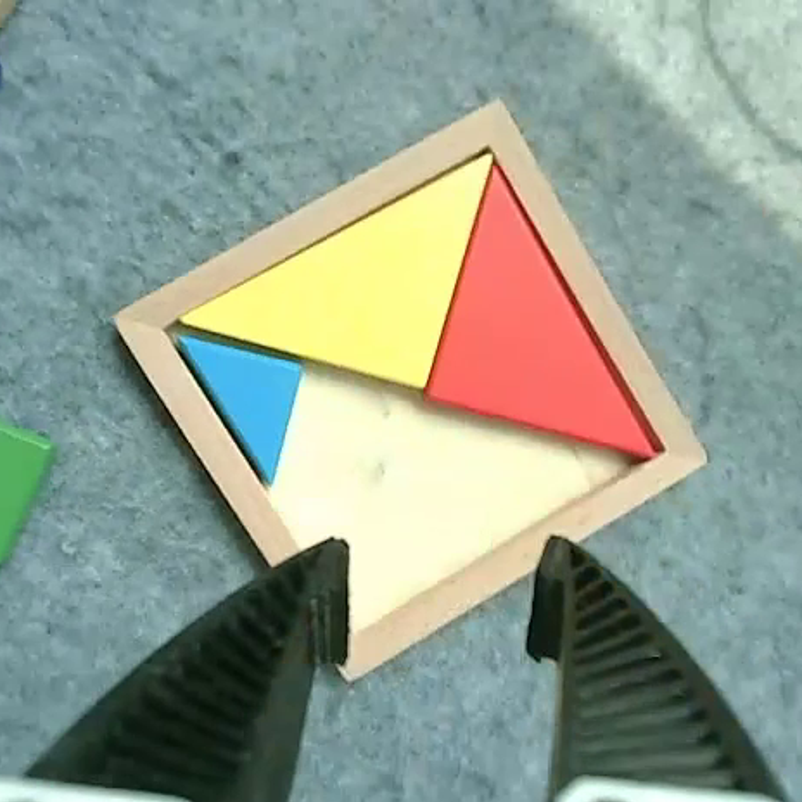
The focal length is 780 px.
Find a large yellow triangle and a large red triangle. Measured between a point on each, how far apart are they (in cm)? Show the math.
Large yellow triangle: at (350, 286), depth: about 20.9 cm
Large red triangle: at (531, 336), depth: about 21.5 cm
Difference across the image: about 5.2 cm
Depth difference = 21.5 - 20.9 = 0.6 cm
Total distance = sqrt(difference across the image^2 + depth difference^2) = sqrt(5.2^2 + 0.6^2) = 5.2 cm
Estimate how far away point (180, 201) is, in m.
0.212
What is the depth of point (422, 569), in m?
0.222
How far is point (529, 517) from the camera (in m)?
0.224
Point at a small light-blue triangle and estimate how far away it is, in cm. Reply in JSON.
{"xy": [246, 393], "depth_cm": 20.8}
